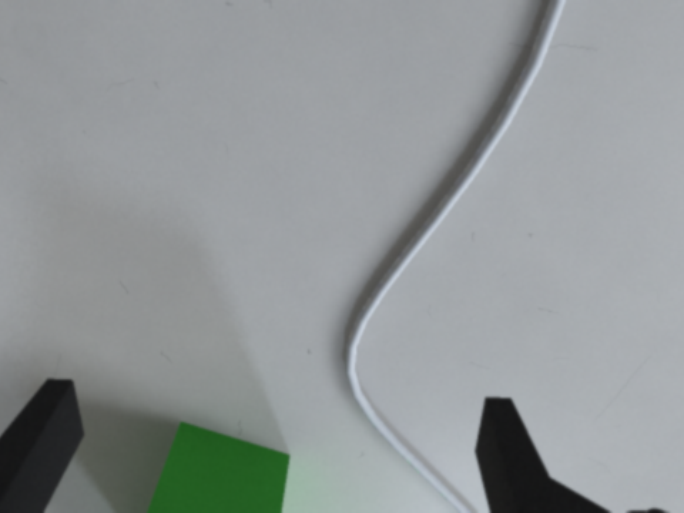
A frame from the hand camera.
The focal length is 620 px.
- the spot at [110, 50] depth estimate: 6.8 in.
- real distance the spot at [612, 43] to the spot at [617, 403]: 5.1 in.
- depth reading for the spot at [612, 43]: 6.5 in.
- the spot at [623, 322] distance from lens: 8.3 in.
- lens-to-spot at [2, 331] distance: 8.8 in.
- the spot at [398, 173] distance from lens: 7.3 in.
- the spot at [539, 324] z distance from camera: 8.3 in.
